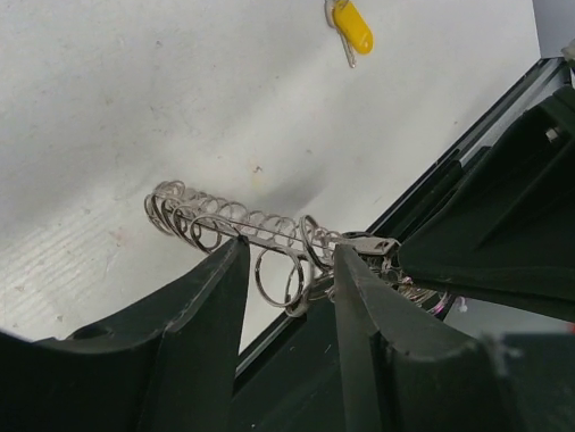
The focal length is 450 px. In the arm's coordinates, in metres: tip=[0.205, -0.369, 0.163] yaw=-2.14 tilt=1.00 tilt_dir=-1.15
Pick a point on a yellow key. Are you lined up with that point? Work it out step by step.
Yellow key: at (348, 21)
Going straight down, the gripper lands at: (136, 206)
Offset right in the image: about 0.158 m
Offset up in the image: about 0.130 m
Image right, in the arm's axes = (cos(yaw), sin(yaw)) = (cos(-2.14), sin(-2.14)) = (-0.539, -0.842)
Image up, in the arm's axes = (-sin(yaw), cos(yaw)) = (0.842, -0.539)
Move = offset right * image right + offset up * image up = 0.158 * (-0.539, -0.842) + 0.130 * (0.842, -0.539) = (0.024, -0.203) m
Goal = tip + move = (0.205, -0.369) + (0.024, -0.203) = (0.229, -0.572) m
Distance to move = sqrt(0.024^2 + (-0.203)^2) = 0.204 m
Lined up (within 0.02 m)? 0.204 >= 0.02, so no
